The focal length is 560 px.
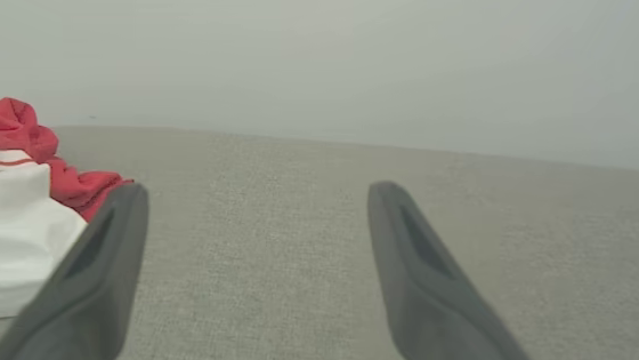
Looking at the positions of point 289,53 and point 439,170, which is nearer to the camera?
point 439,170

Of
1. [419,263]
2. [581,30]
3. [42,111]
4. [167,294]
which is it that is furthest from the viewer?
[42,111]

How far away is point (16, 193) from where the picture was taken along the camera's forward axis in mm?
304

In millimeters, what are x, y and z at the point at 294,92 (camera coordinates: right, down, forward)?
(-32, -110, 692)

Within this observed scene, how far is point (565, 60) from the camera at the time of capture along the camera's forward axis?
0.650m

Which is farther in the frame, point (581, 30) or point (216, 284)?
point (581, 30)

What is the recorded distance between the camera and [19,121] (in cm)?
40.2

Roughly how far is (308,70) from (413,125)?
14.7 cm

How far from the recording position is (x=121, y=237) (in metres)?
0.087

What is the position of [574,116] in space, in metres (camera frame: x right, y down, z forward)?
(0.301, -0.076, 0.680)

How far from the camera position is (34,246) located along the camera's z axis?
0.286 meters

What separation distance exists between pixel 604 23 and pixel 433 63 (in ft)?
0.617

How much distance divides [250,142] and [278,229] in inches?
6.49

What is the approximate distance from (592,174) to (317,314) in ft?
1.030

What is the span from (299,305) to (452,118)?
440 millimetres

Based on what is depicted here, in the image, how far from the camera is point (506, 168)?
503mm

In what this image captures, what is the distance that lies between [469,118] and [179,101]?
1.196 feet

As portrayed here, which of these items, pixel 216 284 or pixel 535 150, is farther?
pixel 535 150

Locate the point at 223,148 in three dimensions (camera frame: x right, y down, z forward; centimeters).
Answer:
(-8.8, -2.9, 50.3)

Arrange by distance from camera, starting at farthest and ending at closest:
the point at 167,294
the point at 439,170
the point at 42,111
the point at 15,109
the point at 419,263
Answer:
the point at 42,111 > the point at 439,170 > the point at 15,109 > the point at 167,294 > the point at 419,263

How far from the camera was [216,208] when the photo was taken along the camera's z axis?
0.400 m

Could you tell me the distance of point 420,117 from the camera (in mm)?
695

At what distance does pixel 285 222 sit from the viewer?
0.388 m
